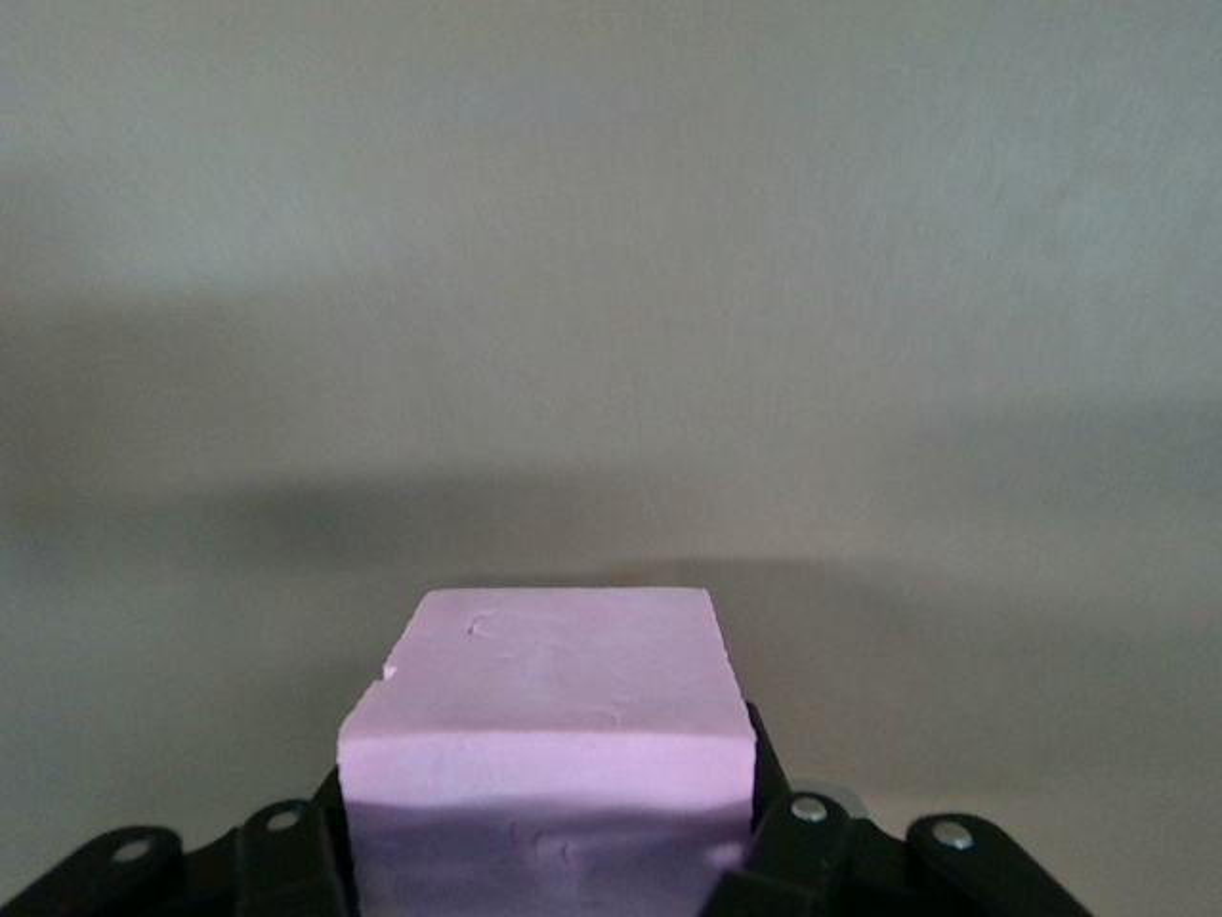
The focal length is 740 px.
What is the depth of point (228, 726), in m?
0.241
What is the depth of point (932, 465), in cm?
19.9
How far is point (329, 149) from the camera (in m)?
0.208
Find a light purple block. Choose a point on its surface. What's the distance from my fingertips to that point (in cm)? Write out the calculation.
Where the fingertips would meet: at (566, 730), depth ≈ 16.4 cm
Light purple block: at (548, 746), depth ≈ 11.1 cm
Ahead = object depth − fingertip depth = 11.1 − 16.4 = -5.3 cm
Right of the fingertips ≈ 0.1 cm
Down from the fingertips ≈ -1.7 cm
Straight-line distance = √(ahead² + right² + down²) = √((-5.3)² + 0.1² + (-1.7)²) = 5.6 cm
